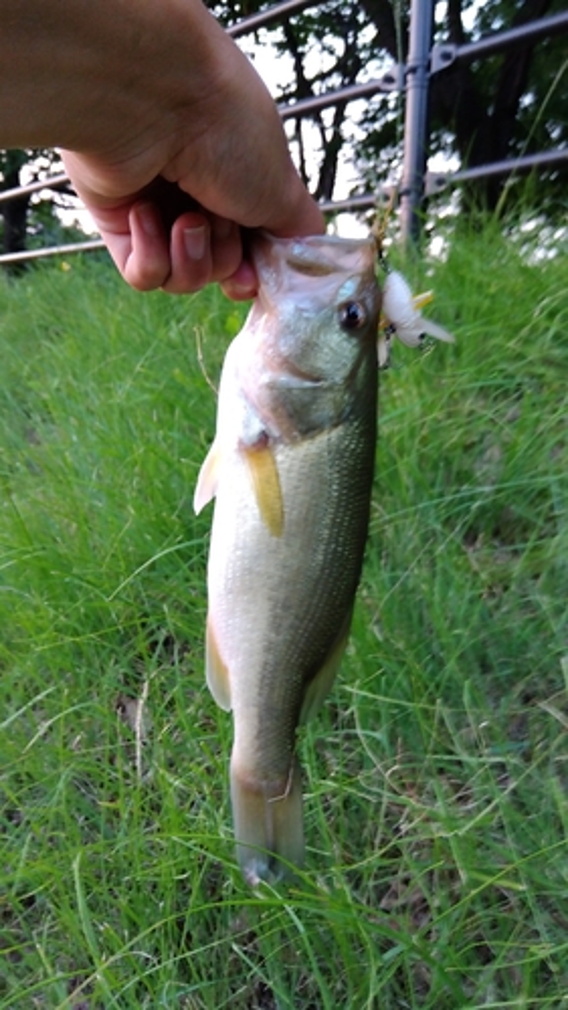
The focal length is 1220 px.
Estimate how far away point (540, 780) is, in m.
0.618
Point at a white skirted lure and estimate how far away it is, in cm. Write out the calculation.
Pixel: (405, 318)
Edge pixels: (395, 271), (411, 346)
Span in pixels = √((411 - 395)² + (346 - 271)²) = 77 px
Physical span ≈ 3.5 cm
Depth = focal length × physical span / span in pixels = 1220 × 3.5 / 77 = 55.5 cm
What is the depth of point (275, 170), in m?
0.581
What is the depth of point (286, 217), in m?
0.603
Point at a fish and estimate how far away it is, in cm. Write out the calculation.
Pixel: (286, 518)
Edge pixels: (255, 881), (316, 239)
Span in pixels = √((316 - 255)² + (881 - 239)²) = 645 px
Physical span ≈ 29.7 cm
Depth = focal length × physical span / span in pixels = 1220 × 29.7 / 645 = 56.2 cm
